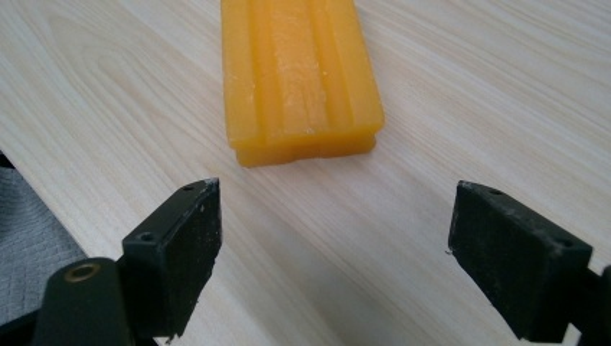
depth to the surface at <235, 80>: 14.7 centimetres
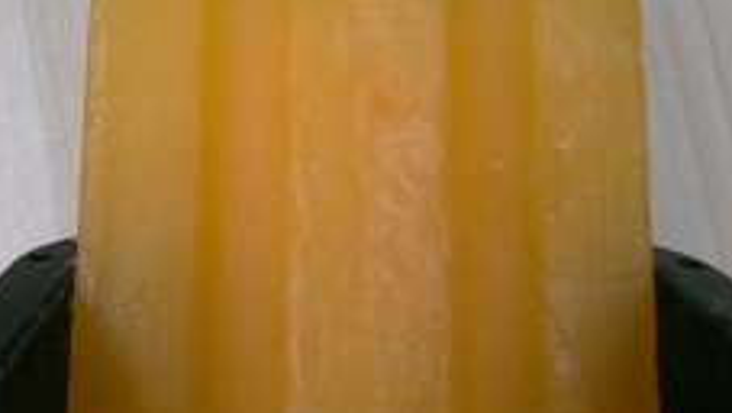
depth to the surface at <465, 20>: 8.6 centimetres
